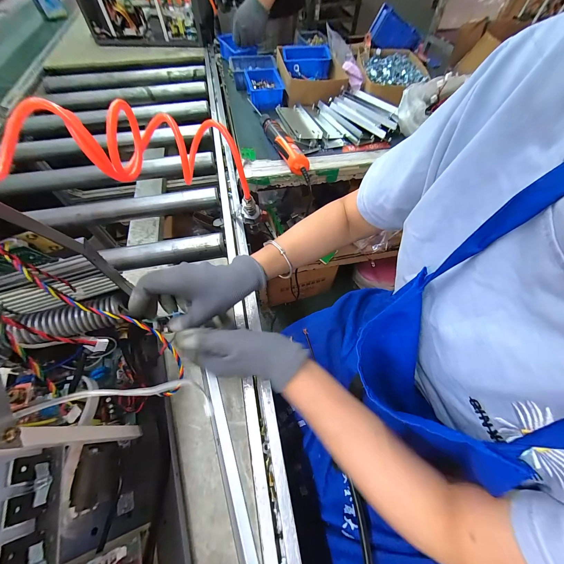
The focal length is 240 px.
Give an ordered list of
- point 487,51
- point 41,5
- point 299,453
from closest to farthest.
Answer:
point 299,453
point 487,51
point 41,5

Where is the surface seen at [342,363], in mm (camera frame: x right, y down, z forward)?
(103, 139, 413)

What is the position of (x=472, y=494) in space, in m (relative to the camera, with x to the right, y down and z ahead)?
(0.158, 0.176, 0.202)

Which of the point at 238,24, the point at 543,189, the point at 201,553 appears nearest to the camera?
the point at 543,189

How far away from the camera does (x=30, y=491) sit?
172mm

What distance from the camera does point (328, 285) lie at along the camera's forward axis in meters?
1.217

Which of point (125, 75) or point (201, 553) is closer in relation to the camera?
point (201, 553)

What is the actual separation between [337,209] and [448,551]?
0.372 meters

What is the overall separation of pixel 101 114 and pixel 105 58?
0.479 meters

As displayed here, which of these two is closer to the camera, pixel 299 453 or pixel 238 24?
pixel 299 453

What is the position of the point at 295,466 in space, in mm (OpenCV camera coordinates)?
(23, 317, 418)

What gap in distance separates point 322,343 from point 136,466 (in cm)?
31.9

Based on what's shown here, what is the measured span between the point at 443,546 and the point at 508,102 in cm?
33.6

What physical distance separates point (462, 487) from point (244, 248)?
43.3cm

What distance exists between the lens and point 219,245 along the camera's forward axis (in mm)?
516

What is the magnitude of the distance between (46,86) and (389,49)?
1.227 metres

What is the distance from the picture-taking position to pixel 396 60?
75.6cm

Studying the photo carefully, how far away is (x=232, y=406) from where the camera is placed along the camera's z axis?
33.8 centimetres

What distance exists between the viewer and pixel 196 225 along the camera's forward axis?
1380 mm

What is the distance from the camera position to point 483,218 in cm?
18.4

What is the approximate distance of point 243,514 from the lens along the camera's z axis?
0.925 ft

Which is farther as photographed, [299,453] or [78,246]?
[299,453]

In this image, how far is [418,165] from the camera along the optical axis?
239 mm
